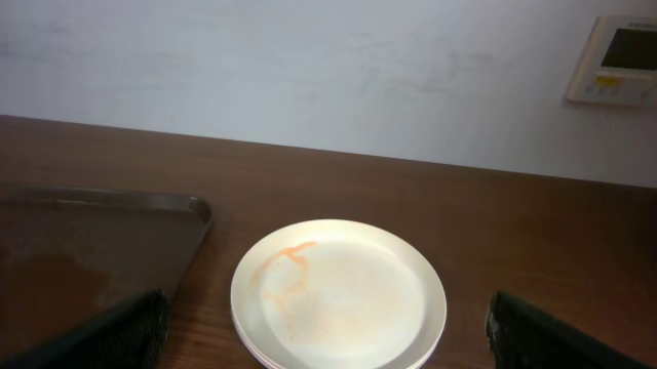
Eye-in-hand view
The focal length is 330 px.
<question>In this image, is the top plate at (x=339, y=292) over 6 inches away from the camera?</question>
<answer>Yes.</answer>
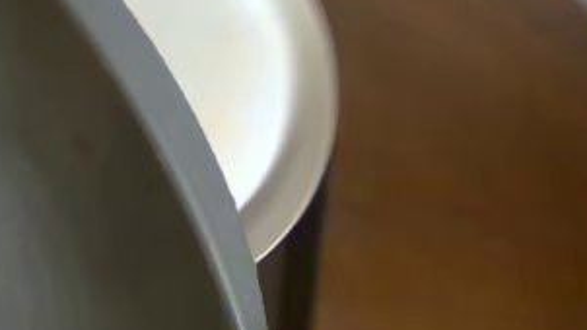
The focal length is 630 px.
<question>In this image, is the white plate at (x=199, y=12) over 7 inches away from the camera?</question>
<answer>Yes.</answer>
